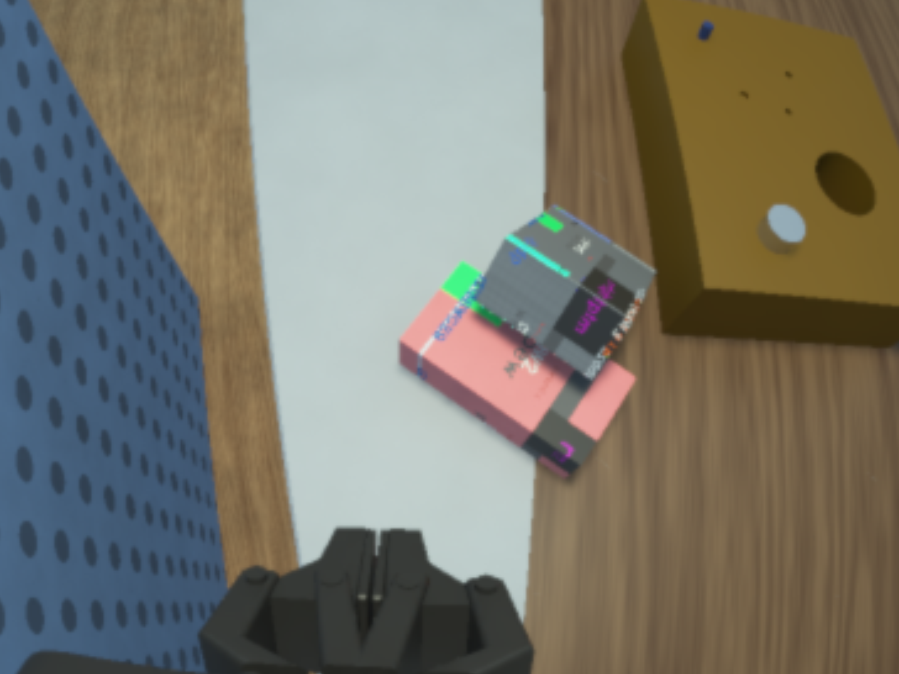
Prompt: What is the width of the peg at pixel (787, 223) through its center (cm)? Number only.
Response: 2.2

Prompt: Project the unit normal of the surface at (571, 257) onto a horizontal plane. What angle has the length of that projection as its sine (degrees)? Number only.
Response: 40

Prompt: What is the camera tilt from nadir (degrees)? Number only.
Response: 22

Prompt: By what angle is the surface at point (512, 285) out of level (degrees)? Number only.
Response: 50

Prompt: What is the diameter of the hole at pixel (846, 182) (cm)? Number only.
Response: 4.4

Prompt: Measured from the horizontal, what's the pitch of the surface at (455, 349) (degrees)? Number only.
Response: 0

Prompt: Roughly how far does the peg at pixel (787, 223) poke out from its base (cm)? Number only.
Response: 1.3

